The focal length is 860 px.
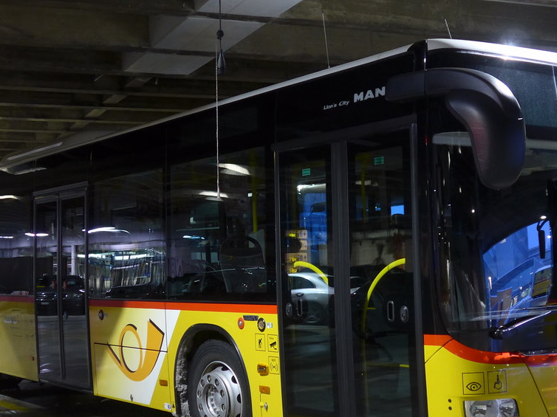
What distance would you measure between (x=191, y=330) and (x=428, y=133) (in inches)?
132

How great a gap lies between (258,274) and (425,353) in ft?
6.46

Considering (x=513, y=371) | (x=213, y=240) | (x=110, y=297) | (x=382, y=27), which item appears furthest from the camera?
(x=382, y=27)

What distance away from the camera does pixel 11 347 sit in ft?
38.1

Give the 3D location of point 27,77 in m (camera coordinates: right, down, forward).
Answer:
(-3.97, -2.08, 13.80)

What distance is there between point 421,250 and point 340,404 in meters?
1.43

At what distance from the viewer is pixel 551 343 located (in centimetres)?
549

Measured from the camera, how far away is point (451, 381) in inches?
207

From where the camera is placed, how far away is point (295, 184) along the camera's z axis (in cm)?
671

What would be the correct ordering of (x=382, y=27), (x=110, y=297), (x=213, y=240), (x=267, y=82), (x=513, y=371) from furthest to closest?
1. (x=267, y=82)
2. (x=382, y=27)
3. (x=110, y=297)
4. (x=213, y=240)
5. (x=513, y=371)

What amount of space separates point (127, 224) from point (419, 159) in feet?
14.1

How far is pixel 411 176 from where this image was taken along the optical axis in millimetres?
5613

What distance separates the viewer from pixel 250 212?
7.15m

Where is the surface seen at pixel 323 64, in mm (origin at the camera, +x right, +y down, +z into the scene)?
(702, -2217, 13263)

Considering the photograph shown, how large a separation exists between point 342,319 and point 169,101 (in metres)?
10.9

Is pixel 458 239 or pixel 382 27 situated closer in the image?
pixel 458 239

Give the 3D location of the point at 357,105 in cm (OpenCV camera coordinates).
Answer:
(56, -74, 616)

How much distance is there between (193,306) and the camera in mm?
7781

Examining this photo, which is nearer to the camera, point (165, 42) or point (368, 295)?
point (368, 295)

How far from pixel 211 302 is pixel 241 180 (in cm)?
112

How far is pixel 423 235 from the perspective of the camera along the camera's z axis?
5.43 meters

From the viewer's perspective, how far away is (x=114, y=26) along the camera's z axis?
11587 millimetres

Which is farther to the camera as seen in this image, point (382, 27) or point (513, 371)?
point (382, 27)
